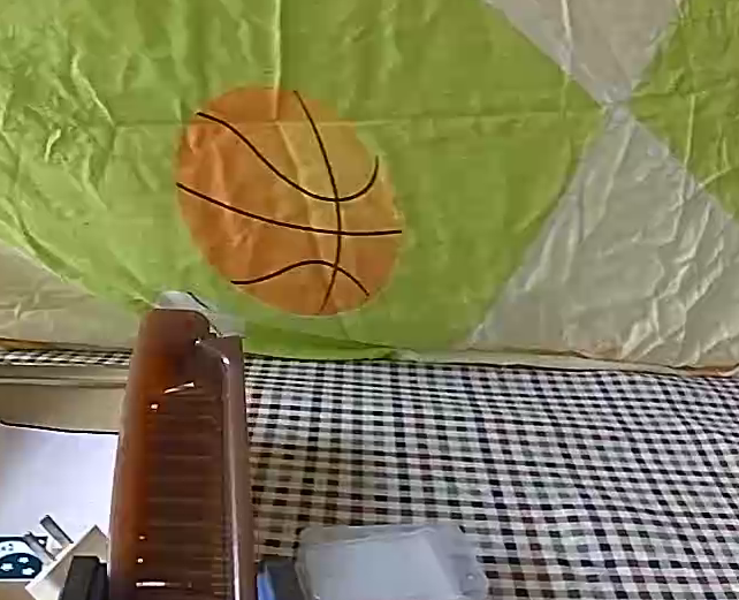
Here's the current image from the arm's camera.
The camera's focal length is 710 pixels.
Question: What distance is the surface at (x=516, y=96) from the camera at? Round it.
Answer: ~48 cm

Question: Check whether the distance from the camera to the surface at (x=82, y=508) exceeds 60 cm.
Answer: no

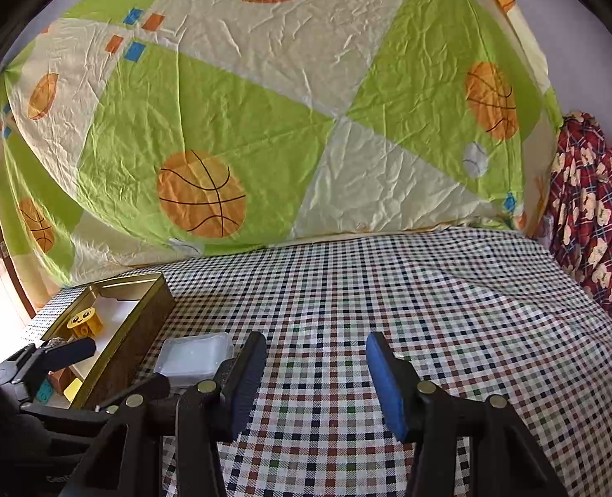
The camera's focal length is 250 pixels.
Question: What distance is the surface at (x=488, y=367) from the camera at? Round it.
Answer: ~17 cm

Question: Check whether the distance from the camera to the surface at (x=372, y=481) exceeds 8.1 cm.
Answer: yes

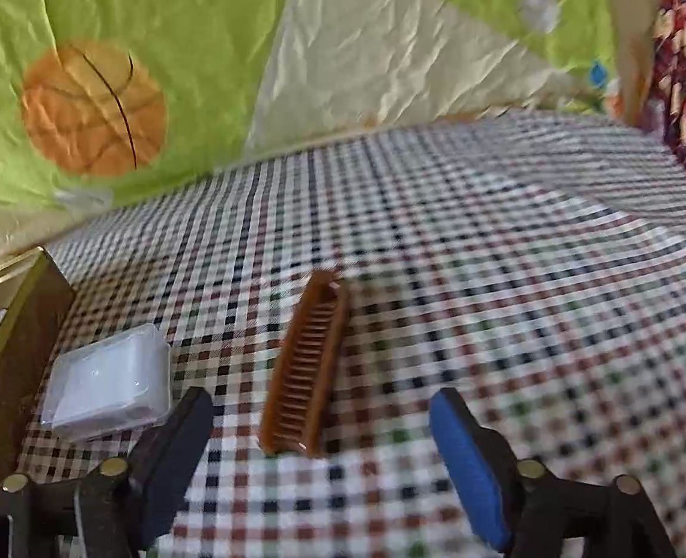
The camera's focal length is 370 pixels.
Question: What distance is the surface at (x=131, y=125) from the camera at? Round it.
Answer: ~29 cm

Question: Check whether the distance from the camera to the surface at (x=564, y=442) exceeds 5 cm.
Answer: yes

